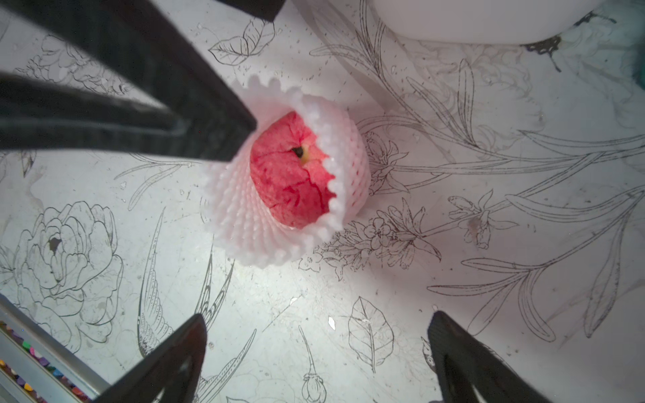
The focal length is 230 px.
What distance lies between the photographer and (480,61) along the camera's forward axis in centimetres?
16.9

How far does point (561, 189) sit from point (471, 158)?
5.9cm

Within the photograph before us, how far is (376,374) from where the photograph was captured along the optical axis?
16.5cm

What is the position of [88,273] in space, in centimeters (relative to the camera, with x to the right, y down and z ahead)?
(-21.7, 6.8, 21.5)

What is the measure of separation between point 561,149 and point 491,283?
0.098m

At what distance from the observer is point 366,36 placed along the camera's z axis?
18.6 centimetres

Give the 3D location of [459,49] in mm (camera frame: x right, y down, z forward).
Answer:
(108, -105, 172)

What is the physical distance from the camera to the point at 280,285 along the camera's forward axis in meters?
0.182

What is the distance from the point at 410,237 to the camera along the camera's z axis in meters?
0.168

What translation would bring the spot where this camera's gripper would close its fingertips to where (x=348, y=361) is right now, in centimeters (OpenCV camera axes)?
(2.2, 6.3, 7.3)

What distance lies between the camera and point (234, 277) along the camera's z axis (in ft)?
0.621

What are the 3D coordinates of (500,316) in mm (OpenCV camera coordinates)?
(125, 75, 154)

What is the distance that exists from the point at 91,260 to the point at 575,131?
409 mm

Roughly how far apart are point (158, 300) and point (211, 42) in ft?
0.733

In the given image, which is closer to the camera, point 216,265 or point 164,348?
point 164,348

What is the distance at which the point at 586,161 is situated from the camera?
0.153 m

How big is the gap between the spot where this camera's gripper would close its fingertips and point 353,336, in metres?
0.091

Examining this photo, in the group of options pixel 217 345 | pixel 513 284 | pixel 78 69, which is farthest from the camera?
pixel 78 69

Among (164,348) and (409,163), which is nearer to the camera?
(164,348)

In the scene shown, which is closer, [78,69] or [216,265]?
[216,265]

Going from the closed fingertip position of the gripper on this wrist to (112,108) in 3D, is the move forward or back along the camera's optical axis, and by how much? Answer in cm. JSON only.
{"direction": "back", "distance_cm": 4.5}

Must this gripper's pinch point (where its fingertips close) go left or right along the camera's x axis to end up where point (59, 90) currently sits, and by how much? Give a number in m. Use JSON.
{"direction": "left", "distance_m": 0.055}

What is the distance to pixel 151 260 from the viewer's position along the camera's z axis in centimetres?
20.4

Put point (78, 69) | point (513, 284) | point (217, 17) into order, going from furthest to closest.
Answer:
1. point (78, 69)
2. point (217, 17)
3. point (513, 284)

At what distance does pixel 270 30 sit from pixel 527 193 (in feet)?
0.772

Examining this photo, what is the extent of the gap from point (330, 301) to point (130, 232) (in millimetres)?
191

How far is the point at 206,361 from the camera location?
0.617 ft
